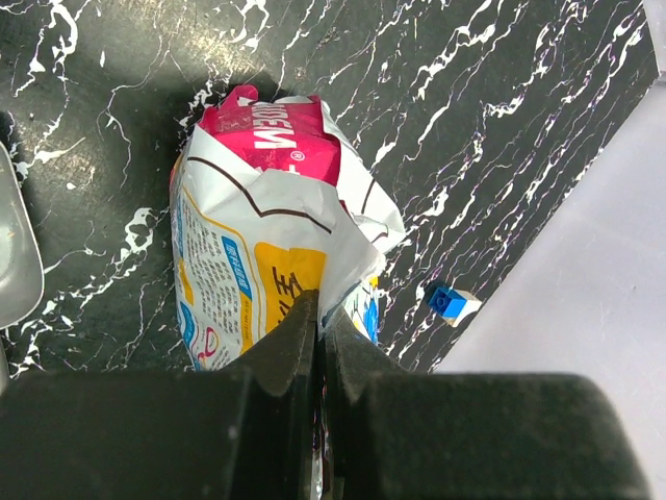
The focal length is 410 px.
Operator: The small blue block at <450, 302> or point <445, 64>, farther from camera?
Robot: the small blue block at <450, 302>
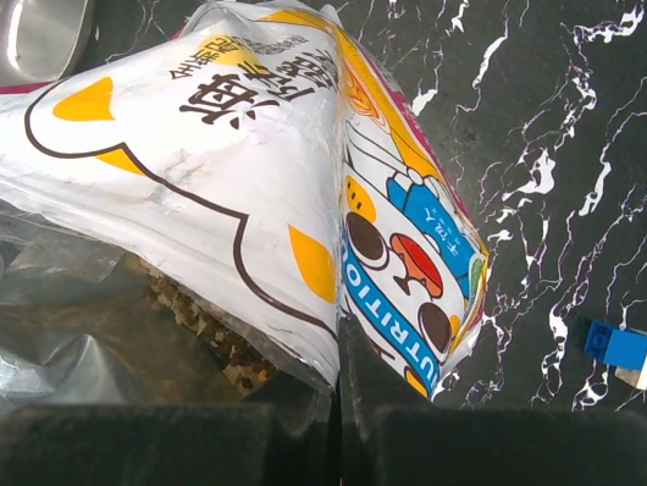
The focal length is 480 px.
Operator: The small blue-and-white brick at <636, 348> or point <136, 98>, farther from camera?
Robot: the small blue-and-white brick at <636, 348>
